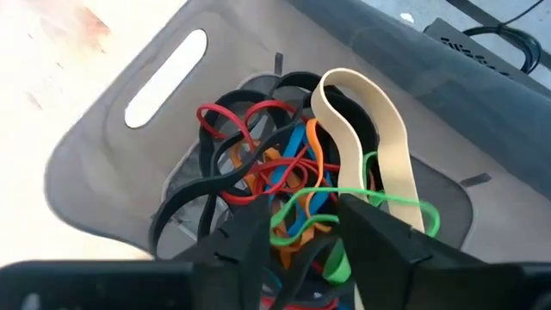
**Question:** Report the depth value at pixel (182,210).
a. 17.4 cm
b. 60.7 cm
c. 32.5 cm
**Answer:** a.

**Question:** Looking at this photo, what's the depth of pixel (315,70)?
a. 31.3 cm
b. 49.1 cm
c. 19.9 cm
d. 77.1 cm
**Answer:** c.

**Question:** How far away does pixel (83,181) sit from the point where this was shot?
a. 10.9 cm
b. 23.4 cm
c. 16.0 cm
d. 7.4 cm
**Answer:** a.

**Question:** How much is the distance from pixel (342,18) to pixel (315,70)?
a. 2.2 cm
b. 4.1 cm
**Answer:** b.

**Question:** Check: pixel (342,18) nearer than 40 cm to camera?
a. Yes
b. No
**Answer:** a.

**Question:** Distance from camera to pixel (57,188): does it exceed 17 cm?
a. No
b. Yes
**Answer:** a.

